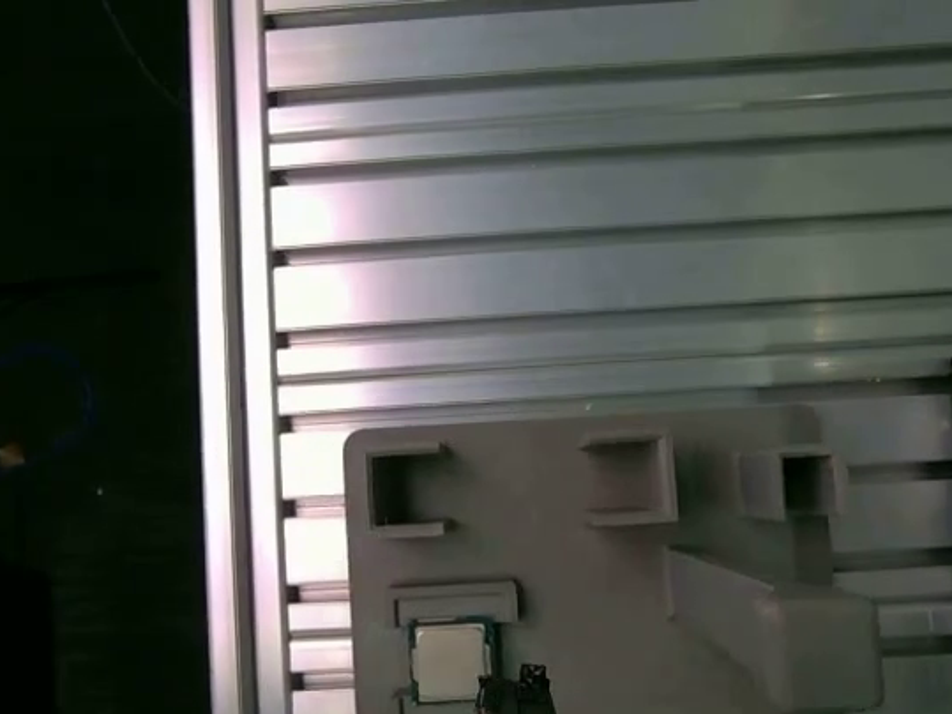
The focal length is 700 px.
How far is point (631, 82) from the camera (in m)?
0.337
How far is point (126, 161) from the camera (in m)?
1.232
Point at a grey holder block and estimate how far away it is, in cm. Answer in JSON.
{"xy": [795, 481], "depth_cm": 30.8}
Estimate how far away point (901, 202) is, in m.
0.330
